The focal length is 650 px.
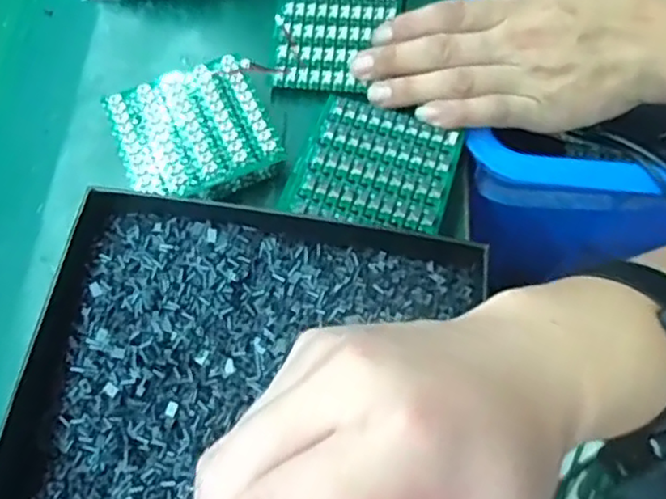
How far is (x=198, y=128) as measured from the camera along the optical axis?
1.218 ft

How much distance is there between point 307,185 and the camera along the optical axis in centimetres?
36.2

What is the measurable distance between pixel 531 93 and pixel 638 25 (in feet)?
0.214

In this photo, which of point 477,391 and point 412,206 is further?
point 412,206

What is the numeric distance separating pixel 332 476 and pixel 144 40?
359mm

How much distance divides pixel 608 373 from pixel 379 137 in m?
0.198

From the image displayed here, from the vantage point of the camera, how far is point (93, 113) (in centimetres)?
40.5

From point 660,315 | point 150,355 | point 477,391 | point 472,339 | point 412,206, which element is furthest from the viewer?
point 412,206

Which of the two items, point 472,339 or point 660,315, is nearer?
point 472,339

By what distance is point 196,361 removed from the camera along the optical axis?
0.959 ft

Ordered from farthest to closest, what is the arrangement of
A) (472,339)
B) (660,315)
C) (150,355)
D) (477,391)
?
(150,355) > (660,315) > (472,339) > (477,391)

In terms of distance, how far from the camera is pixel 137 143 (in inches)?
14.42

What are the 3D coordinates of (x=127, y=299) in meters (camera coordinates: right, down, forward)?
(-0.091, 0.022, 0.286)

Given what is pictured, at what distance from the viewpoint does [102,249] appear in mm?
294

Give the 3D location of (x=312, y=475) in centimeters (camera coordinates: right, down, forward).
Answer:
(-0.5, 5.5, 16.5)

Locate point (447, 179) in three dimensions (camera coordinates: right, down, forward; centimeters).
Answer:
(6.3, -4.0, 36.7)

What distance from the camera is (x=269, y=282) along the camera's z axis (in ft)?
0.975

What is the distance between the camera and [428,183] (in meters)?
0.365

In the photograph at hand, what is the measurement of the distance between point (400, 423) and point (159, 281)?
15.5 cm

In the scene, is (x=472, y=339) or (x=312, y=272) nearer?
(x=472, y=339)

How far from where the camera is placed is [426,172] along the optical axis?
369mm

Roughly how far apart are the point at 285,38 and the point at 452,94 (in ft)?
0.379

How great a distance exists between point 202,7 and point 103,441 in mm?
308
